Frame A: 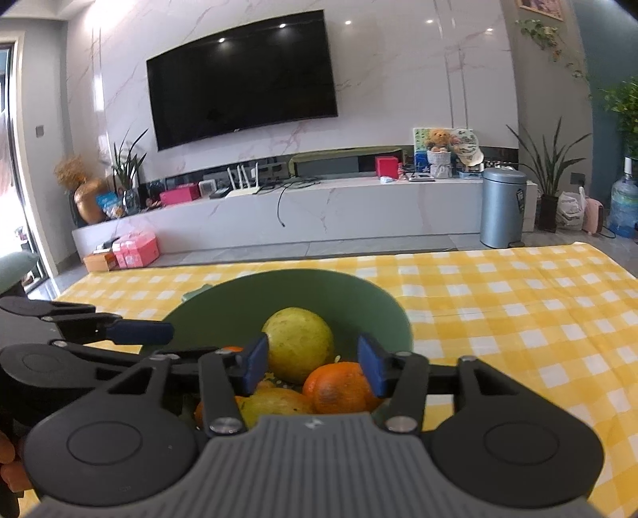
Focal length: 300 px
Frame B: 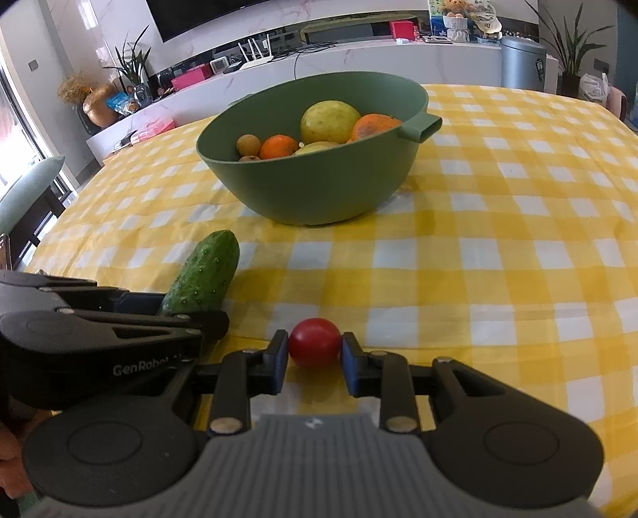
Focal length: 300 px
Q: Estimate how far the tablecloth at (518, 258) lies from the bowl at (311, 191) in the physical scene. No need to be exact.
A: My estimate is 6in.
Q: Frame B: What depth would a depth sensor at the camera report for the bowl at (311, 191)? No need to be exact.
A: That's 7in.
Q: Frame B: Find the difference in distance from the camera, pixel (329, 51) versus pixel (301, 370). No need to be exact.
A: 44in behind.
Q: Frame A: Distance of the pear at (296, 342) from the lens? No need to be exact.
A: Its depth is about 9in.
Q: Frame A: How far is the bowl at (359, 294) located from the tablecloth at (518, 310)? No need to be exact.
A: I'd say 8in.
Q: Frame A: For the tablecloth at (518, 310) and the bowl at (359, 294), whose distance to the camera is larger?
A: The tablecloth, it's more distant.
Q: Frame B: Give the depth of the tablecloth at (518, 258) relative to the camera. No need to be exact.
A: I'd say 7in.
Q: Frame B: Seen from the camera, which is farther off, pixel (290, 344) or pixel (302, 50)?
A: It's pixel (302, 50).
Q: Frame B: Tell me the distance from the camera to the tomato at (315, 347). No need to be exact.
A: Looks like 5in.
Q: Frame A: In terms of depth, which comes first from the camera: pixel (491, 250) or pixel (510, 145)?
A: Pixel (491, 250) is nearer the lens.
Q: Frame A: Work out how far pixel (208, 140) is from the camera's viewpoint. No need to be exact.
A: It's roughly 69in from the lens.
